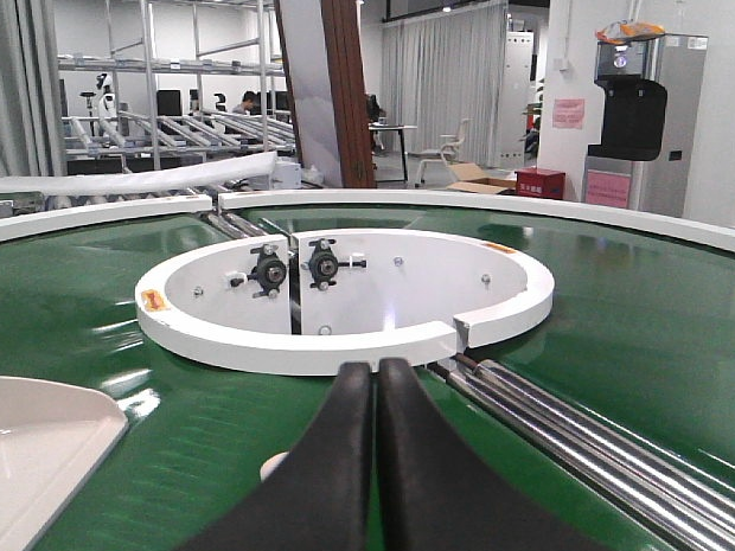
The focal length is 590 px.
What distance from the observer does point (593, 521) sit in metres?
0.450

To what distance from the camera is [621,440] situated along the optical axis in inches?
21.78

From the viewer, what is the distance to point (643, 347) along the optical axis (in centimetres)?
75.4

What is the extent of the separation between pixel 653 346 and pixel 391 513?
0.760 m

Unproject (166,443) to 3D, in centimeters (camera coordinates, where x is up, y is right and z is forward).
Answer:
(-15.3, -18.3, 54.6)

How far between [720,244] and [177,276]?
1.078 meters

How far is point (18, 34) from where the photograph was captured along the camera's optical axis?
249.7cm

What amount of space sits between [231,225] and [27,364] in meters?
0.755

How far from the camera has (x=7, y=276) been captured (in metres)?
1.022

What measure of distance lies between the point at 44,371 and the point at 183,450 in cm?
25.8

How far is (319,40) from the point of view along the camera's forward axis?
2004 millimetres

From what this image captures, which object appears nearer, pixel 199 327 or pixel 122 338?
pixel 199 327

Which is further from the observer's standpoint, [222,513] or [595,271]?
[595,271]

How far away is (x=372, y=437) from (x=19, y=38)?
3.014m

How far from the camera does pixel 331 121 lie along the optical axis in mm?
2105

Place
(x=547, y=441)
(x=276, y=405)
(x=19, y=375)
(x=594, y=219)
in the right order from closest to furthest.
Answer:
(x=547, y=441) < (x=276, y=405) < (x=19, y=375) < (x=594, y=219)

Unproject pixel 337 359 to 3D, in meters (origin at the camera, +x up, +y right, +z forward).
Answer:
(-0.093, -0.033, 0.655)

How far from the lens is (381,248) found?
46.80 inches

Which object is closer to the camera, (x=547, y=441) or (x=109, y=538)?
(x=109, y=538)

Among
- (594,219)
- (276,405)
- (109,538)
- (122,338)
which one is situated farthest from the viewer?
(594,219)

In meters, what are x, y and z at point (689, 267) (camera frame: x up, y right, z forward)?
(0.016, 0.599, 1.098)

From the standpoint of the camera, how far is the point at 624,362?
2.351 feet

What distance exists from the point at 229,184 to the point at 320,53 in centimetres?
55.6
